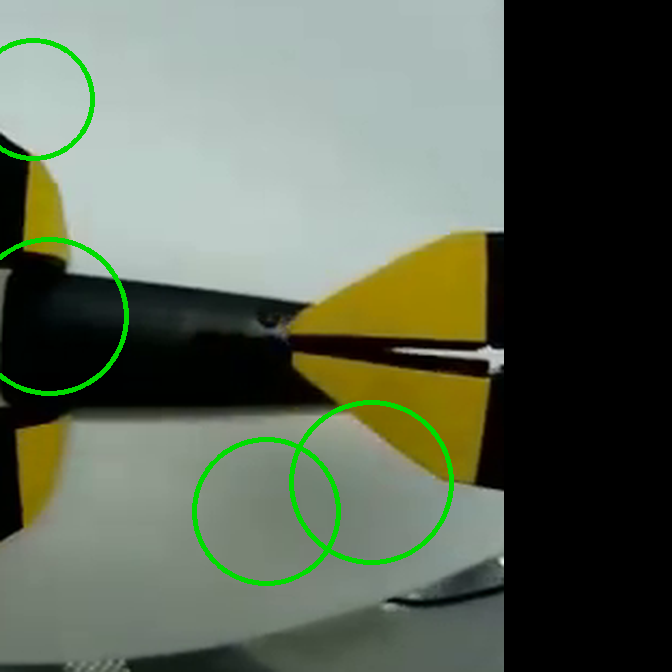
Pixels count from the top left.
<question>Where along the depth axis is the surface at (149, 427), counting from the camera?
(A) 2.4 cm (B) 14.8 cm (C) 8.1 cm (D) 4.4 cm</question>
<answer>B</answer>
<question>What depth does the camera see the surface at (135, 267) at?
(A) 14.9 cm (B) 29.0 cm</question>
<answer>A</answer>
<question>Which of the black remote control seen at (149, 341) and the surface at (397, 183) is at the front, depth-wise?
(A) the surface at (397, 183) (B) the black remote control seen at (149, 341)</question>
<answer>B</answer>
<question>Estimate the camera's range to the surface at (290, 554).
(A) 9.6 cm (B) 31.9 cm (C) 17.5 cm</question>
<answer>C</answer>
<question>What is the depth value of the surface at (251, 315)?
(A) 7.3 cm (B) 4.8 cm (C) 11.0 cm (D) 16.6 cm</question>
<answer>D</answer>
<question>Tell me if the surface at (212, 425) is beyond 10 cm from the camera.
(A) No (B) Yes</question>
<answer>B</answer>
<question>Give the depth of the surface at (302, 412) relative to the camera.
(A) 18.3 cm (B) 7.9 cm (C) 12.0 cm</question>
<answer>A</answer>
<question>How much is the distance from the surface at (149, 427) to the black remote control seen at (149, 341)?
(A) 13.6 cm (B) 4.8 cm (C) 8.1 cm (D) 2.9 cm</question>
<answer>D</answer>
